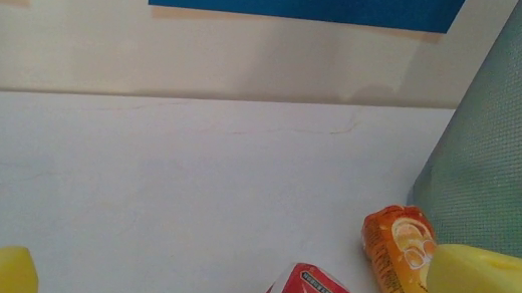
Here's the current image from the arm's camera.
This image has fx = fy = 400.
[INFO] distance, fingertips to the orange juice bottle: 11.7 in
